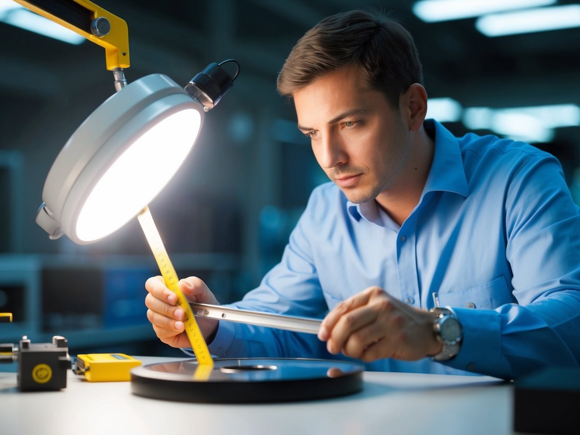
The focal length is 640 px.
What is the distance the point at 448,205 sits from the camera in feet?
4.85

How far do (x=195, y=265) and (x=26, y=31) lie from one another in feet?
8.22

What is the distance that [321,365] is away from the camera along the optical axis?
3.30ft

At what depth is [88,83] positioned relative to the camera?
233 inches

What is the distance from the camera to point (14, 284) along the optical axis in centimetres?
326

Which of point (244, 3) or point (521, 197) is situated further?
point (244, 3)

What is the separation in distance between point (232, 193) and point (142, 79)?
6.57 metres

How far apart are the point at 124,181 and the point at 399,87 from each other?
767 millimetres

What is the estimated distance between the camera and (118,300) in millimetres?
3646

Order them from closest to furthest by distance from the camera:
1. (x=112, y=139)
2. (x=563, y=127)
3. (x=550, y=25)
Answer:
(x=112, y=139)
(x=550, y=25)
(x=563, y=127)

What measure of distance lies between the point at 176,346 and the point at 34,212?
4496 mm

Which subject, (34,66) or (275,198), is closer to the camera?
(34,66)

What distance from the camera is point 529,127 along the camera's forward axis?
32.0 feet

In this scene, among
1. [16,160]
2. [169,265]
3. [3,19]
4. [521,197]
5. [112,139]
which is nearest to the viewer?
[112,139]

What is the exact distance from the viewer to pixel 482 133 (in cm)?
1006

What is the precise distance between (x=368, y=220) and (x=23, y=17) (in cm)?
436

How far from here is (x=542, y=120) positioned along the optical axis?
9.40 meters

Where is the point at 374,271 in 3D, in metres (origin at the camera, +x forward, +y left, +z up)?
(1.54, -0.21, -0.13)

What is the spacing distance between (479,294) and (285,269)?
0.55 m

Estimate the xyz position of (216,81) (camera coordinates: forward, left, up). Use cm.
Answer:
(104, 12, 22)

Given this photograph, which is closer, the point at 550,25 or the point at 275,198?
the point at 550,25

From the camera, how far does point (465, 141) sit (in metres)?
1.62

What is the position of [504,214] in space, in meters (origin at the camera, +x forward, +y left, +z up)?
(1.40, -0.47, 0.01)
